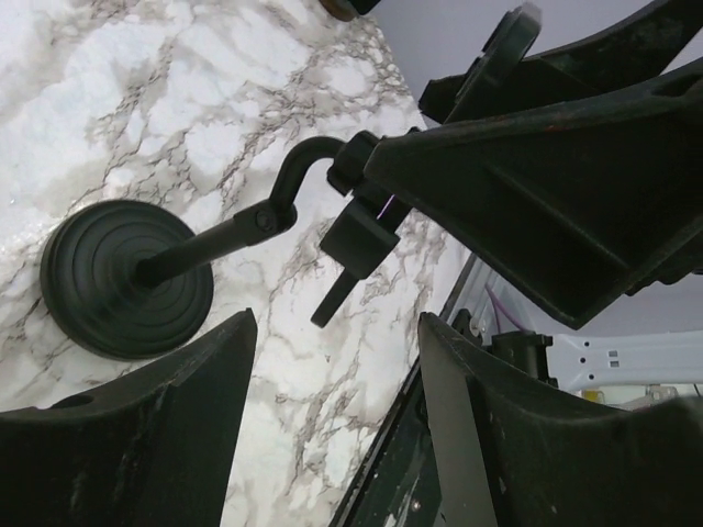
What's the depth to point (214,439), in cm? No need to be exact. 10 centimetres
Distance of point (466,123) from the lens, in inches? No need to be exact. 5 inches
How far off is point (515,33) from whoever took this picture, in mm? 113 millimetres
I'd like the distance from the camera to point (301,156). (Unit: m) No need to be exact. 0.19 metres
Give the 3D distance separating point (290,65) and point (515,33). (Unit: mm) 406 millimetres
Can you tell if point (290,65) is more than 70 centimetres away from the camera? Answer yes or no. No
